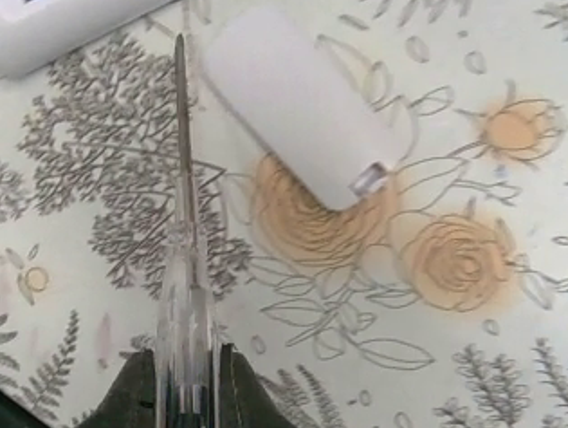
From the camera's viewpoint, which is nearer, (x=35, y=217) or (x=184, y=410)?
(x=184, y=410)

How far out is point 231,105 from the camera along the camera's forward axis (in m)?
0.206

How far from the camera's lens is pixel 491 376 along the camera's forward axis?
204 millimetres

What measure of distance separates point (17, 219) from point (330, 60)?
4.13 inches

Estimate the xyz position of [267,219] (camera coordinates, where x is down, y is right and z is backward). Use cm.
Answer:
(0.2, -0.5, -20.6)

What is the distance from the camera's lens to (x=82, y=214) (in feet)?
0.692

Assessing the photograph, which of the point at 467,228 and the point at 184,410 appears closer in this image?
the point at 184,410

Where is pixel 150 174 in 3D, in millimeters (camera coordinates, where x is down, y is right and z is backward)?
(-12, -40, -209)

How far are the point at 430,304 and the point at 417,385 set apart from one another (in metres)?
0.024

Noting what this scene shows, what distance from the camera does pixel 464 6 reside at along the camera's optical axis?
0.200 metres

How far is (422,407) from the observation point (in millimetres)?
205

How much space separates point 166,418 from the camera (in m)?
0.120

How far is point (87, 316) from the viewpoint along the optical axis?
0.697 feet

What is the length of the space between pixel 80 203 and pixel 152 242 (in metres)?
0.025

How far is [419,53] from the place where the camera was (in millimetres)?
201

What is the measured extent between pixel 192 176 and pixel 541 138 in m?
0.095

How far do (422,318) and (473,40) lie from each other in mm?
76

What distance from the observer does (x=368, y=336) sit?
206 mm

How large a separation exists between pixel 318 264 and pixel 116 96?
0.077 meters

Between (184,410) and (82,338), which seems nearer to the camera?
(184,410)

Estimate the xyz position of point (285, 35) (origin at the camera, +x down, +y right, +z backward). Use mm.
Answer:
(-49, 0, -203)
